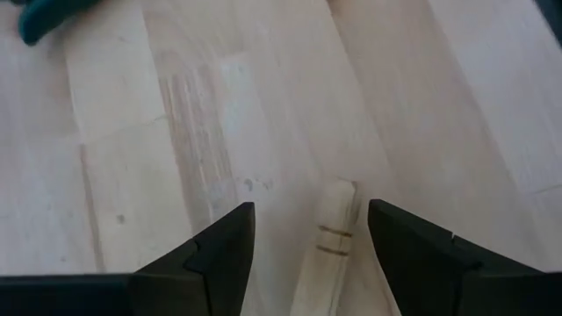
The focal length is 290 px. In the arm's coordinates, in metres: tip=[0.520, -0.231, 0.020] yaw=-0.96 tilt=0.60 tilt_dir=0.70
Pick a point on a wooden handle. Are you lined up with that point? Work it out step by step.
Wooden handle: pixel (322, 270)
Going straight down, the gripper lands at: (308, 213)
Error right in the picture ≈ 0.006 m
Error up in the picture ≈ -0.023 m
Picture right, in the arm's axes = (cos(yaw), sin(yaw)) = (cos(-0.96), sin(-0.96)) = (0.574, -0.819)
Picture up, in the arm's axes = (-sin(yaw), cos(yaw)) = (0.819, 0.574)
Move = error right × picture right + error up × picture up = 0.006 × (0.574, -0.819) + (-0.023) × (0.819, 0.574) = (-0.015, -0.018) m
Target = tip + move = (0.520, -0.231) + (-0.015, -0.018) = (0.505, -0.249) m
Length of the move = √((-0.015)² + (-0.018)²) = 0.023 m
Lined up (within 0.02 m)? 0.023 ≥ 0.02, so no
